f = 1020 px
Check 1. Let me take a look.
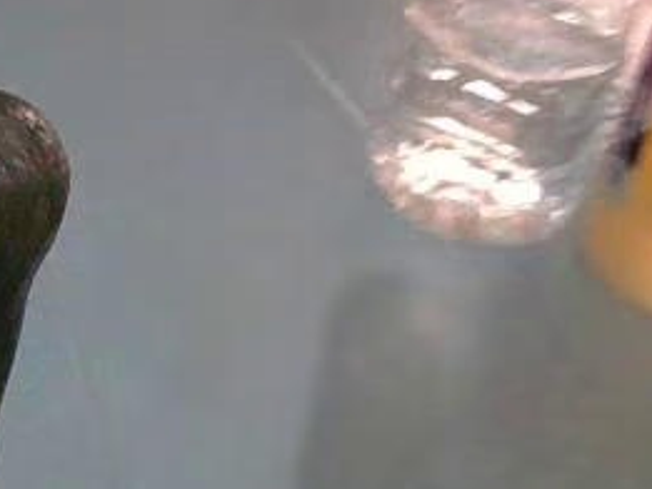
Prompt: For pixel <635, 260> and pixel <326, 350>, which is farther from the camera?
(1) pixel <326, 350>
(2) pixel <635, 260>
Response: 2

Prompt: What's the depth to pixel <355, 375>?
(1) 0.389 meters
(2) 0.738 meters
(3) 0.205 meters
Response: 3

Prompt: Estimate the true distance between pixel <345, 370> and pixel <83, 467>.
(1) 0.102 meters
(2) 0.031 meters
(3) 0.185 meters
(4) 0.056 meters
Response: 4

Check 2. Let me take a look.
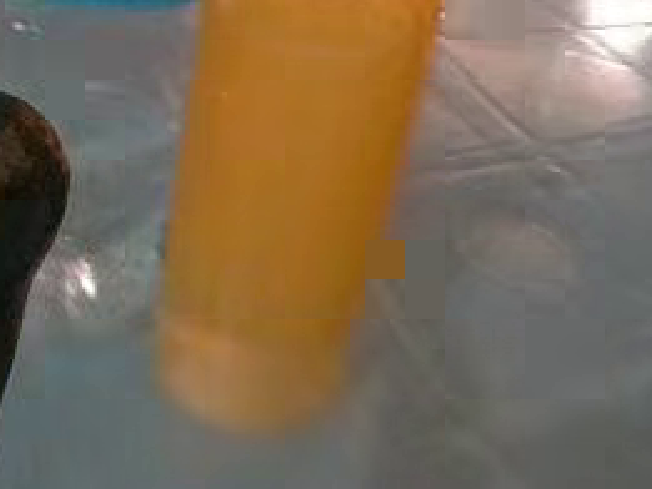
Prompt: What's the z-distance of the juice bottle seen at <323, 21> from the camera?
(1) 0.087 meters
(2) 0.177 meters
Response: 2

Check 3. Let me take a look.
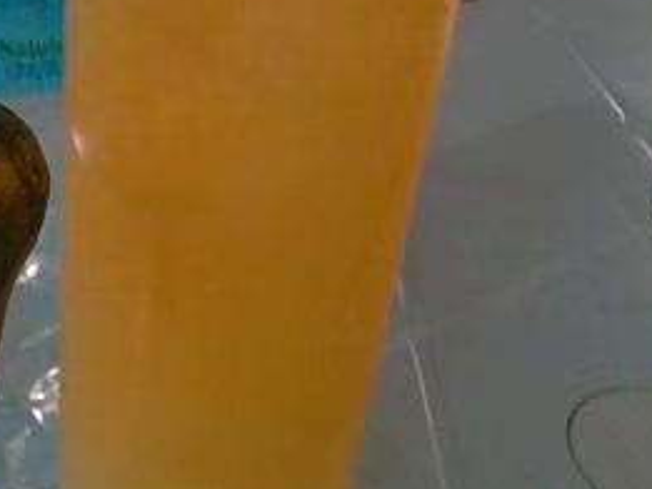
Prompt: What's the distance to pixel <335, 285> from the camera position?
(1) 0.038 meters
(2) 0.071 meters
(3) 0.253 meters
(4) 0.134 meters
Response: 4

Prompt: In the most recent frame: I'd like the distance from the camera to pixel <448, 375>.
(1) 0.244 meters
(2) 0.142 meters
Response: 1

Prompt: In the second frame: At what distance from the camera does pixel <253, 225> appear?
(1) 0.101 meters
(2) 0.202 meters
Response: 2

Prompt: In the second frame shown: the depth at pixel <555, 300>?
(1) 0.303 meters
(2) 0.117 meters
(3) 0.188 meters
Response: 1

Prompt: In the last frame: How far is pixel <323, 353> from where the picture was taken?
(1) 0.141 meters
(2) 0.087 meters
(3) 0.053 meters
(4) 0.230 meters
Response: 1

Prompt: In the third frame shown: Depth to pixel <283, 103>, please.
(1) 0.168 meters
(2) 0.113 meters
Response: 2

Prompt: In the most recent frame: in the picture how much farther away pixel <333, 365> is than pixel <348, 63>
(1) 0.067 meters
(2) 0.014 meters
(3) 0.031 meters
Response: 3

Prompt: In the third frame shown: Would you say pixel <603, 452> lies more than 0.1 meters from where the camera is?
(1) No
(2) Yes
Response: 2

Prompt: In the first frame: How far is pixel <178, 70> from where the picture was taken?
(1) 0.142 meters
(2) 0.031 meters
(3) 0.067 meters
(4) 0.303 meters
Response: 4

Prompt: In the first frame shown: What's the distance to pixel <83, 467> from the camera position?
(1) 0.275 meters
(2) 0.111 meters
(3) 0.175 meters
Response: 3

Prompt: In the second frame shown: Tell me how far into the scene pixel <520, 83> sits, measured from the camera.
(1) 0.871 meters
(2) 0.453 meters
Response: 2

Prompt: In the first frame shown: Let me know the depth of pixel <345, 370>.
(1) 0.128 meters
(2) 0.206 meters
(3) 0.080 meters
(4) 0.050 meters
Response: 2

